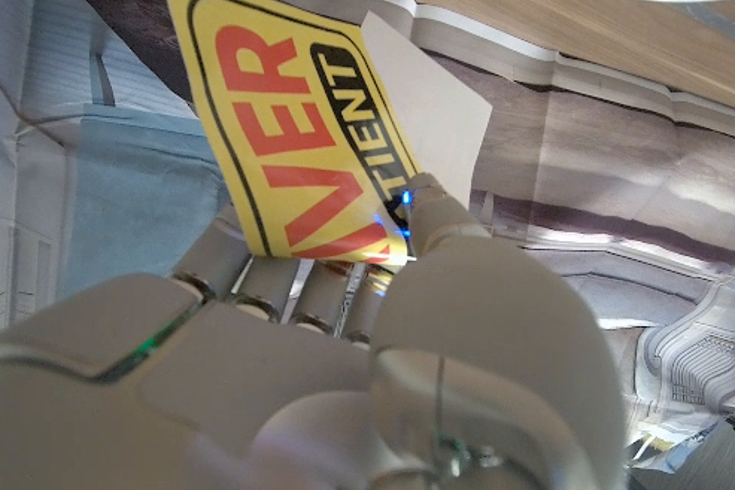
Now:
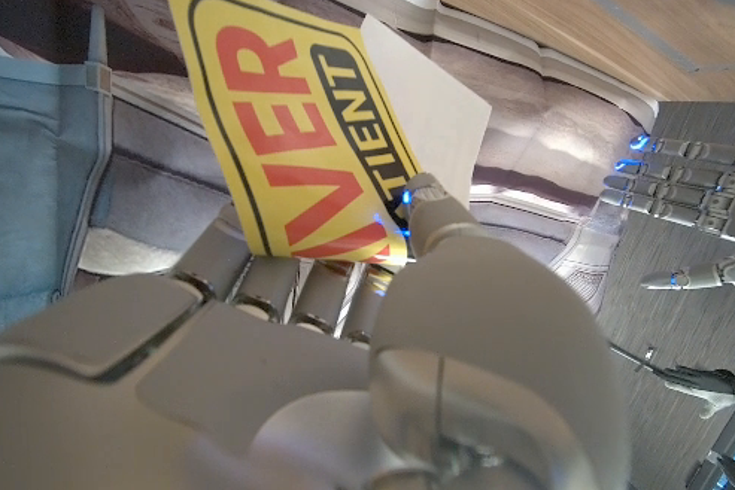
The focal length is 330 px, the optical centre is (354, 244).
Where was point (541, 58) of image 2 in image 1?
[674, 103]
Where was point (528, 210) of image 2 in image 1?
[651, 263]
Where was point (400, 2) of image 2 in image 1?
[518, 56]
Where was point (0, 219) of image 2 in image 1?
[174, 244]
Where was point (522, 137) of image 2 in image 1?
[649, 186]
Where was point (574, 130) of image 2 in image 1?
[715, 178]
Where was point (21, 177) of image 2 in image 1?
[192, 212]
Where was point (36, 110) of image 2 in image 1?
[209, 159]
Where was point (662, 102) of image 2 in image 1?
out of view
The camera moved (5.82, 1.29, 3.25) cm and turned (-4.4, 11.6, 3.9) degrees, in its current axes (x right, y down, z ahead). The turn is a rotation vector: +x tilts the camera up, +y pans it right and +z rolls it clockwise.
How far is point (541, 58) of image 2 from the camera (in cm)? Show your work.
In image 1: (674, 103)
Lens distortion: small, but non-square pixels can throw off triangulation
Estimated depth ≈ 58.2 cm
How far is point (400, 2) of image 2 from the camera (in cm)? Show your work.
In image 1: (518, 56)
Lens distortion: small, but non-square pixels can throw off triangulation
Estimated depth ≈ 48.9 cm
